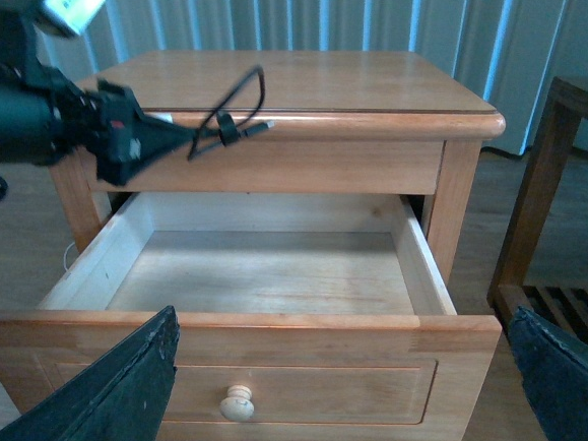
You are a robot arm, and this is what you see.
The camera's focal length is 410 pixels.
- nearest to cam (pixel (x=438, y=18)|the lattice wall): not in the image
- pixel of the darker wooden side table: (x=559, y=143)
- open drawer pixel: (x=232, y=322)
